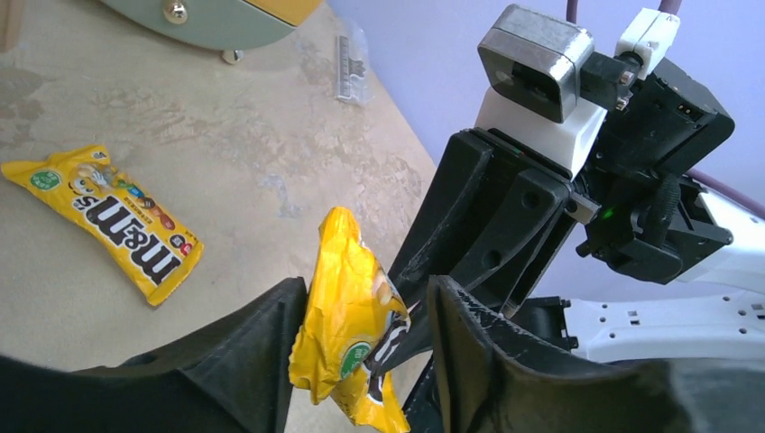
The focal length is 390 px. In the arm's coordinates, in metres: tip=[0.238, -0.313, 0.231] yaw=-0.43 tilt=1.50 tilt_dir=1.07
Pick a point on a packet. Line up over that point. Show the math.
Packet: pixel (88, 191)
Going straight down, the gripper lands at: (169, 389)
Error right in the picture ≈ -0.100 m
Error up in the picture ≈ 0.113 m
Picture right, in the arm's axes = (cos(yaw), sin(yaw)) = (cos(-0.43), sin(-0.43)) = (0.909, -0.417)
Picture up, in the arm's axes = (-sin(yaw), cos(yaw)) = (0.417, 0.909)
Move = error right × picture right + error up × picture up = -0.100 × (0.909, -0.417) + 0.113 × (0.417, 0.909) = (-0.044, 0.144) m
New position = tip + move = (0.238, -0.313) + (-0.044, 0.144) = (0.194, -0.169) m
Length of the move = √((-0.044)² + 0.144²) = 0.151 m
Already lined up (within 0.02 m)? 0.151 ≥ 0.02, so no
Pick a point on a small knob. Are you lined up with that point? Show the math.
Small knob: pixel (173, 17)
Going straight down, the gripper lands at: (169, 389)
Error right in the picture ≈ -0.114 m
Error up in the picture ≈ 0.293 m
Picture right, in the arm's axes = (cos(yaw), sin(yaw)) = (cos(-0.43), sin(-0.43)) = (0.909, -0.417)
Picture up, in the arm's axes = (-sin(yaw), cos(yaw)) = (0.417, 0.909)
Move = error right × picture right + error up × picture up = -0.114 × (0.909, -0.417) + 0.293 × (0.417, 0.909) = (0.019, 0.314) m
New position = tip + move = (0.238, -0.313) + (0.019, 0.314) = (0.257, 0.001) m
Length of the move = √(0.019² + 0.314²) = 0.315 m
Lined up (within 0.02 m)? 0.315 ≥ 0.02, so no
